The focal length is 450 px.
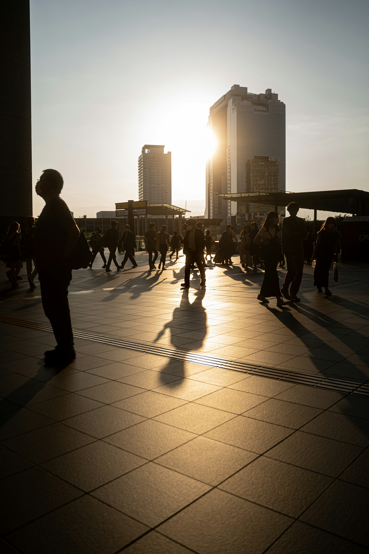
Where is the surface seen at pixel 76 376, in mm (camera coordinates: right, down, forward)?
(-996, 913, 4109)

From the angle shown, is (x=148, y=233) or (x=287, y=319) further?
(x=148, y=233)

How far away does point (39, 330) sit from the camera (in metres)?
6.21

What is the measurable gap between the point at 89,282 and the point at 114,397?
32.2 feet

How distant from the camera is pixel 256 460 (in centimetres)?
250

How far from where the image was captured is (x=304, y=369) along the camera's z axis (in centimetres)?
427

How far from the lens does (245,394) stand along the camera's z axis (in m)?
3.60

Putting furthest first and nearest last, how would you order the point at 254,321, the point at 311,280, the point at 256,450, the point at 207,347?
the point at 311,280 > the point at 254,321 > the point at 207,347 > the point at 256,450

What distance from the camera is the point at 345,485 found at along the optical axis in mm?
2225

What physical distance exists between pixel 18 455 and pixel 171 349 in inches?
105

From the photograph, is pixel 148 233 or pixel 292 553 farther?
pixel 148 233

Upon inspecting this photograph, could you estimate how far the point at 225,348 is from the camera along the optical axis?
5168mm

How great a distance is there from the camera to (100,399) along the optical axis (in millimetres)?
3488

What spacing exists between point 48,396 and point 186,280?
7985 millimetres

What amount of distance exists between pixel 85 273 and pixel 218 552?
49.1ft

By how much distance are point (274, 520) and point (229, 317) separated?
17.1 ft

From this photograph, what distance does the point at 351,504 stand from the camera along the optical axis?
206cm

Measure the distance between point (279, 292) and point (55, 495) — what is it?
6.62 metres

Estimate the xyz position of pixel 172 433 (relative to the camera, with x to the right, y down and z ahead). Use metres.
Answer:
(-0.07, 1.00, 2.84)

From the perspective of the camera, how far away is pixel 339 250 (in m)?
29.9

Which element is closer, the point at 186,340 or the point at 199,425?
the point at 199,425

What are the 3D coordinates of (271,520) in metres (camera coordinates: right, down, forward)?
(0.38, 1.06, 1.95)

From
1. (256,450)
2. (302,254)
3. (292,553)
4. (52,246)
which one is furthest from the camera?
(302,254)
